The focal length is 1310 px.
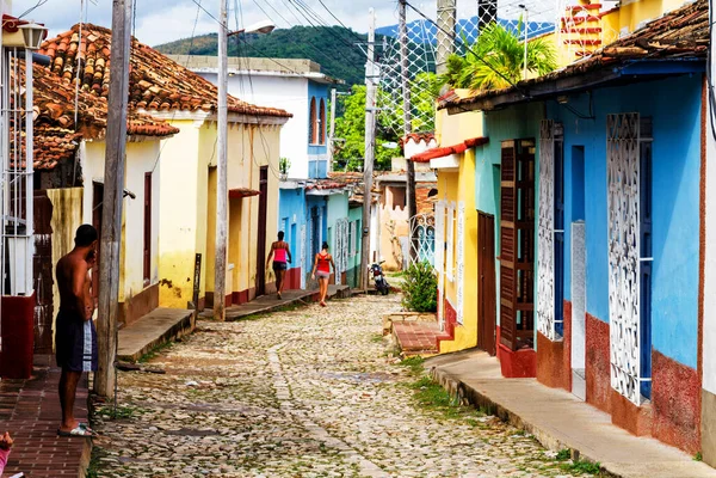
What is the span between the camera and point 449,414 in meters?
12.6

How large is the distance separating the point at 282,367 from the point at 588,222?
669cm

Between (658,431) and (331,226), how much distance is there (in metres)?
33.8

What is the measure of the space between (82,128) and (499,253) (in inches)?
211

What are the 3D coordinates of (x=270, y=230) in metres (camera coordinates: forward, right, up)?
(32.03, -2.15, 0.22)

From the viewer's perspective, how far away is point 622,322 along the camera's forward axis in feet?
32.7

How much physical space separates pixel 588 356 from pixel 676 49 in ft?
12.7

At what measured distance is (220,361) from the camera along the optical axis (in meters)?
17.5

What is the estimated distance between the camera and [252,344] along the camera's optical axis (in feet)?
65.5

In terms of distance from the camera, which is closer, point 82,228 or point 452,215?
point 82,228

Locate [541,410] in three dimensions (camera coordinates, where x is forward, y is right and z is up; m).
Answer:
(11.14, 1.56, -1.46)

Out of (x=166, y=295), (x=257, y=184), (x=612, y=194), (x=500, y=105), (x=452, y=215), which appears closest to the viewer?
(x=612, y=194)

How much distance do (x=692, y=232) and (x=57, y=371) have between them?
265 inches

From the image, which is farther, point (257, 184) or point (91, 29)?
point (257, 184)

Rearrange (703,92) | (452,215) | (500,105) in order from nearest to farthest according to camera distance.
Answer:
(703,92) → (500,105) → (452,215)

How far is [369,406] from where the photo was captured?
1341 centimetres

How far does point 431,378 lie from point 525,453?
18.3 feet

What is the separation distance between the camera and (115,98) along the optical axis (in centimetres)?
1230

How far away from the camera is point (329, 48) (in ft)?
235

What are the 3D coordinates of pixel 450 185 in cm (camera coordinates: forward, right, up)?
(1972, 140, 80)

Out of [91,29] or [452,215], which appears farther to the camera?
[91,29]

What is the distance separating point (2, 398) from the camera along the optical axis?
10.7 meters

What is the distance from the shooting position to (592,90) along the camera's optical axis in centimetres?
1073
